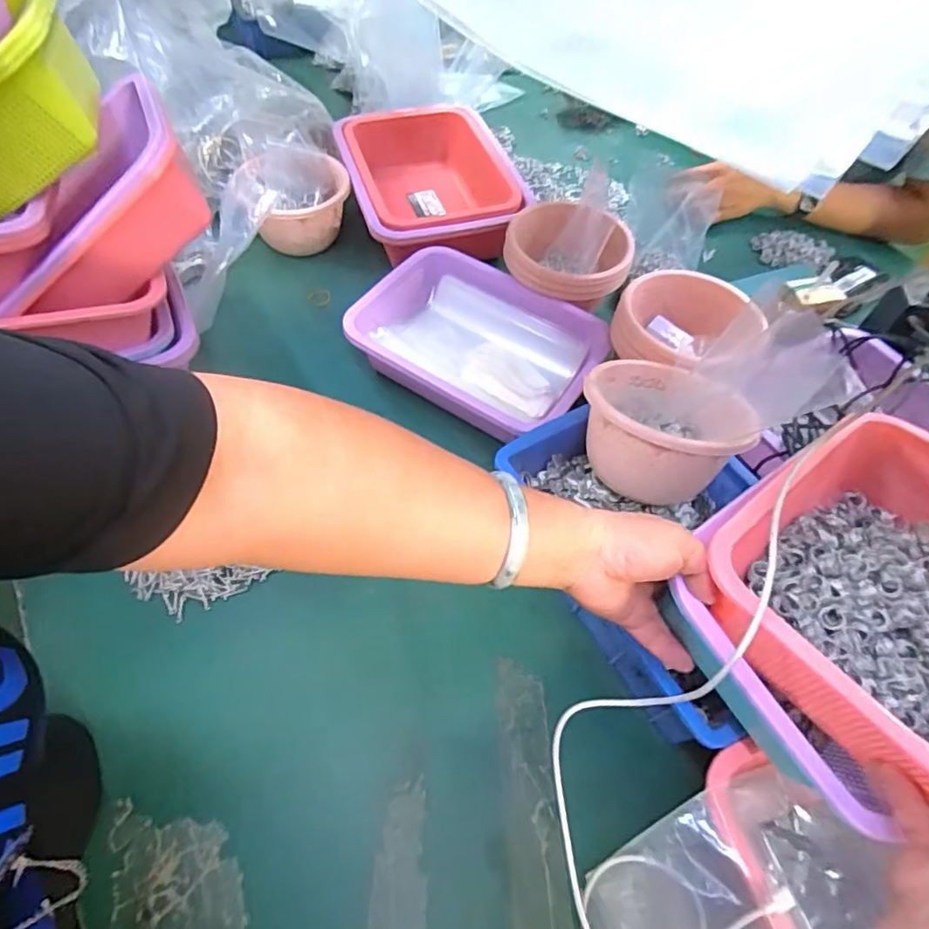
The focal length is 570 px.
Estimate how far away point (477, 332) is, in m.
0.63
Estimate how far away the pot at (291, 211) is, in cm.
77.4
